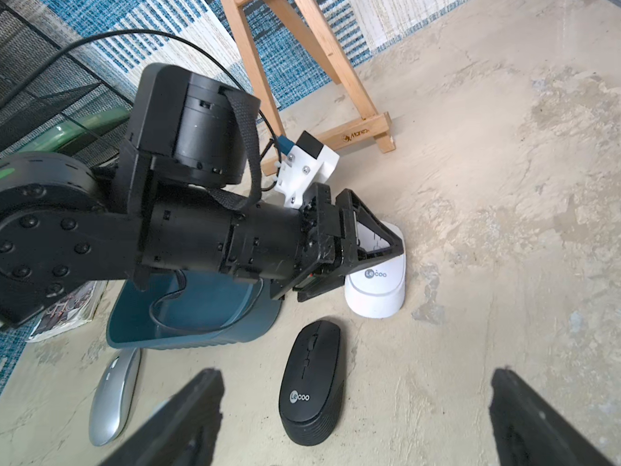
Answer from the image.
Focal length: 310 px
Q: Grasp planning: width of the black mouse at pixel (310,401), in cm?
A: 5.9
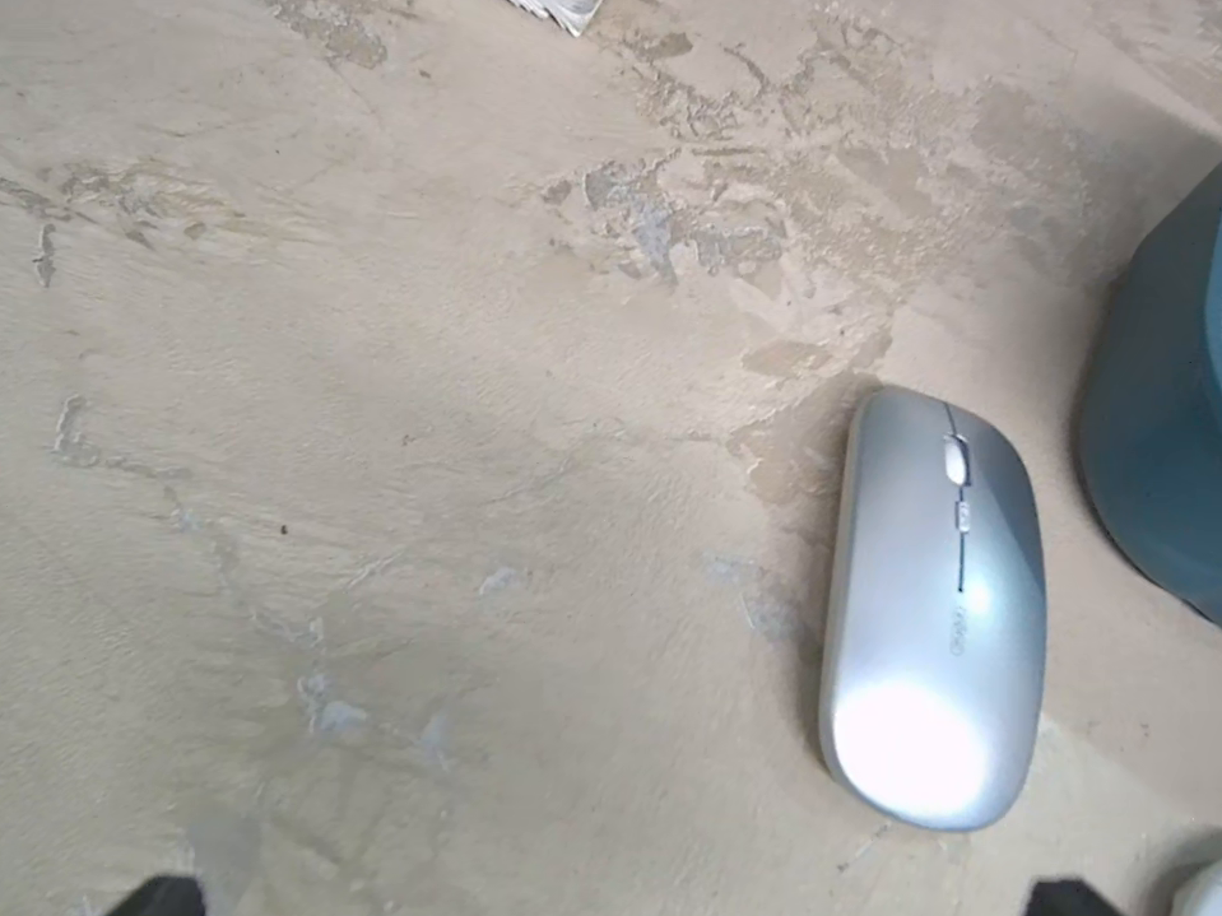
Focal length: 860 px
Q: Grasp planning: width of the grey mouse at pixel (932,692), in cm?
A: 5.6
